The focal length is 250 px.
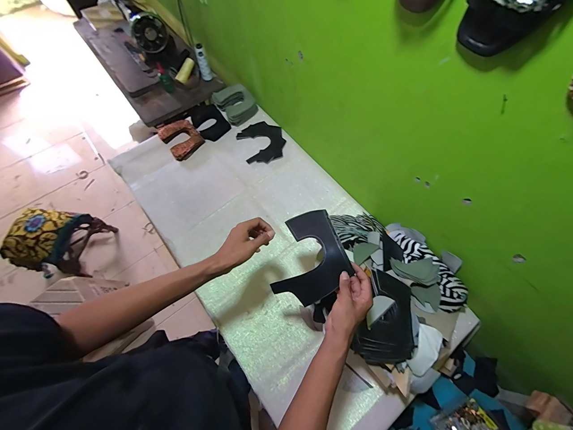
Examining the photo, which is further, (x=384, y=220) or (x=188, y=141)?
(x=188, y=141)

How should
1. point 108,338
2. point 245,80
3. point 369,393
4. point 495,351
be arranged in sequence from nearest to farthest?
point 108,338 < point 369,393 < point 495,351 < point 245,80

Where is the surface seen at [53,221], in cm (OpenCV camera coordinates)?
(-113.5, 2.9, 121.2)

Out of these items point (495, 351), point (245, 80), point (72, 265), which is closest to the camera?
point (495, 351)

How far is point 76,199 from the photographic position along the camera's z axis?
5.437 feet

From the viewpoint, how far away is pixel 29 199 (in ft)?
5.377

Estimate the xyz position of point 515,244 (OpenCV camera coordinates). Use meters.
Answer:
(0.459, 0.059, 0.500)

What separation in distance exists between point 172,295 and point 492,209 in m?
0.630

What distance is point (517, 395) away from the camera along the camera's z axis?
2.374 feet

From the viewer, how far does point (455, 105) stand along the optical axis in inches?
17.60

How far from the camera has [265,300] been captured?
0.746 m

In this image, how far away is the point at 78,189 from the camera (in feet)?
5.608

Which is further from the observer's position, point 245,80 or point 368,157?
point 245,80

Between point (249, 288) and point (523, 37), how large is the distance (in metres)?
0.756

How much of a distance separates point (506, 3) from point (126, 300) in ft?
2.071

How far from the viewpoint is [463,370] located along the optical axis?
764mm

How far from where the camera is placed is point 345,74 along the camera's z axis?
0.582 metres

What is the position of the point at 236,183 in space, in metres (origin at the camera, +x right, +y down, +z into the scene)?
(-0.185, -0.116, 0.918)

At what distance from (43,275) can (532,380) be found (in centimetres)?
220.6

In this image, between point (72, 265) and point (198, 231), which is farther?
point (72, 265)

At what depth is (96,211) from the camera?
1.636 m

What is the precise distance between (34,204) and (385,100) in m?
2.154

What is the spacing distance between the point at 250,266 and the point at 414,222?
1.653 ft
